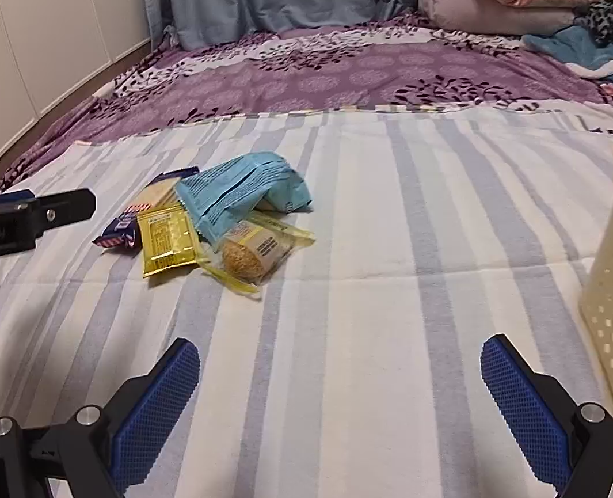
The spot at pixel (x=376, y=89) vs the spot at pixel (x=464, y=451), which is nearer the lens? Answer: the spot at pixel (x=464, y=451)
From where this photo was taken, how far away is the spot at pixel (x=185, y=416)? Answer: 17.4 cm
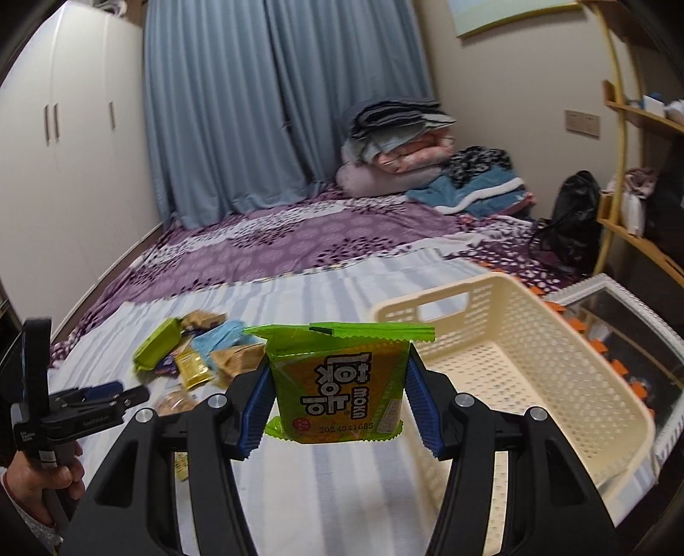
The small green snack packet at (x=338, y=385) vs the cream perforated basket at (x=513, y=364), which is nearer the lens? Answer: the small green snack packet
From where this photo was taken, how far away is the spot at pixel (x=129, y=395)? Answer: 18.3 cm
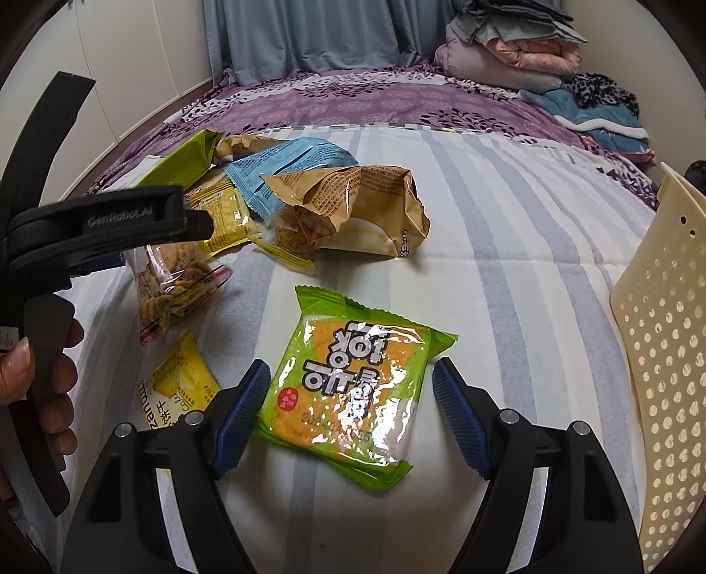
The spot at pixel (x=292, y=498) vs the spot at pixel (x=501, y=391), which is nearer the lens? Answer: the spot at pixel (x=292, y=498)
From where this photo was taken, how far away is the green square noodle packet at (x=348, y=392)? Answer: 10.5 cm
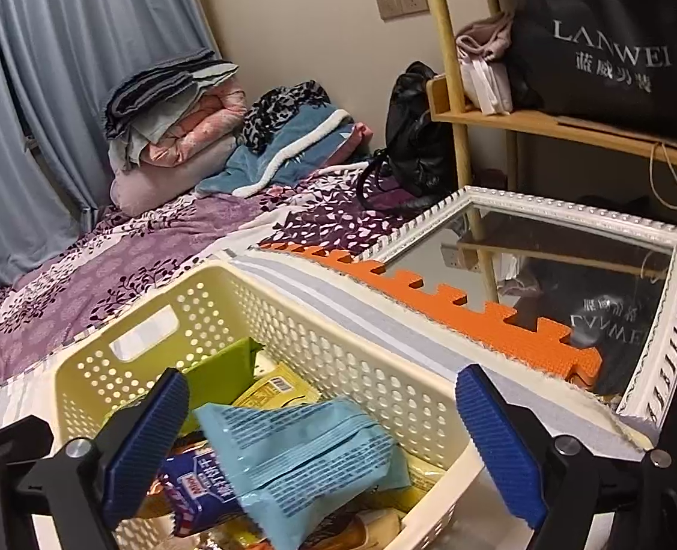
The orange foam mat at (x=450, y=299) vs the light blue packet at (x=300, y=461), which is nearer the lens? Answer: the light blue packet
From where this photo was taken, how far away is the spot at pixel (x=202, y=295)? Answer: 32.7 cm
